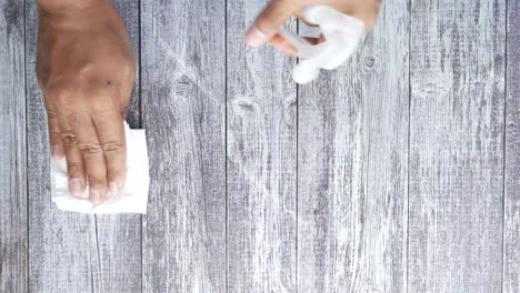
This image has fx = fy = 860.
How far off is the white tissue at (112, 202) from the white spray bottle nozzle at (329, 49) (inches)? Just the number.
14.3
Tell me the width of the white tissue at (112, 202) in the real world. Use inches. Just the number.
4.2
